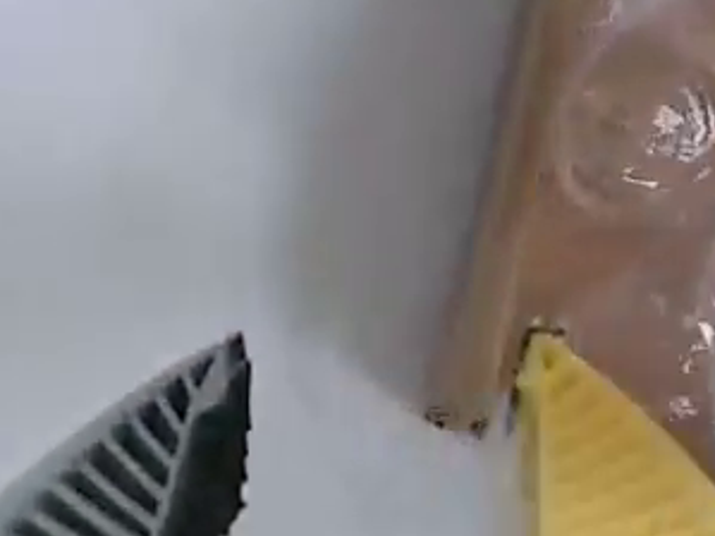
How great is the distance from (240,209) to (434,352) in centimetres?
4.8

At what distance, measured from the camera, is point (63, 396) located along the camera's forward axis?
0.210m

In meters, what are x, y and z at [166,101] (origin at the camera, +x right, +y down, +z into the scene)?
(-0.039, -0.034, 0.220)

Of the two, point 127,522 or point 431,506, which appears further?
point 431,506

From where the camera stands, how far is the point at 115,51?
0.222m

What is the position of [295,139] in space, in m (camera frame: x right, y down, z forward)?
(-0.013, -0.026, 0.218)

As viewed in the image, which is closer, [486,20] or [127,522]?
[127,522]

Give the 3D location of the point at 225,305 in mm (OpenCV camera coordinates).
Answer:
(-26, 7, 213)

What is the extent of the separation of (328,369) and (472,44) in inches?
2.87

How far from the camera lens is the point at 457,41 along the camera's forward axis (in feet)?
0.727

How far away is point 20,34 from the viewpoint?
223mm

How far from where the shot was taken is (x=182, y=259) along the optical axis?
0.214m

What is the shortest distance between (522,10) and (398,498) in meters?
0.101

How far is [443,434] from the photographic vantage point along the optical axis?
0.684 ft

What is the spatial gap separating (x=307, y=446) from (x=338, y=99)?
7.0 centimetres

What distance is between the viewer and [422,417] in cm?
20.9

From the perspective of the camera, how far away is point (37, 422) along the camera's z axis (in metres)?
0.210

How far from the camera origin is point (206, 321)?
0.697ft

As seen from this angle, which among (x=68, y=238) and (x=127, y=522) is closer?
(x=127, y=522)

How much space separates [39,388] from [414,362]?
0.073 meters

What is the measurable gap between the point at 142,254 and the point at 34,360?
29mm
